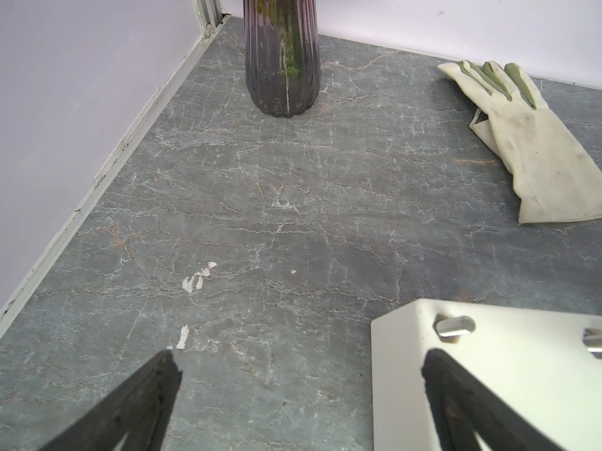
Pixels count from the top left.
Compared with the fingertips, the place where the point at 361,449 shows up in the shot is lower.
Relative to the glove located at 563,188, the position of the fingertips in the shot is lower.
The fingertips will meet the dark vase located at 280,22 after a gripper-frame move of 1.5 centimeters to the left, 14.5 centimeters up and 27.6 centimeters forward.
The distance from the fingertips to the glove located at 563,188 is 38.7 centimeters.
